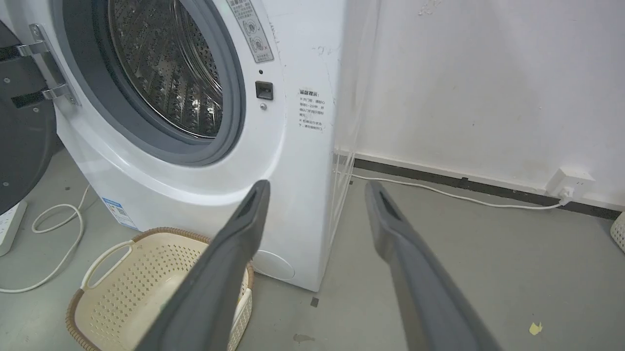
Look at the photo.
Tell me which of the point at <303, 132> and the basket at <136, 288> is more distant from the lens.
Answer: Probably the basket at <136, 288>.
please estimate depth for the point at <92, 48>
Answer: It's 39.9 centimetres away.
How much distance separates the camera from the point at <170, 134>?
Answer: Roughly 50.2 centimetres from the viewpoint.
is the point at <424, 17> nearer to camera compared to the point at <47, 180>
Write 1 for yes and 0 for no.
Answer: 1
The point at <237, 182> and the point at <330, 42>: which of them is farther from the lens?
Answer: I think the point at <237, 182>.
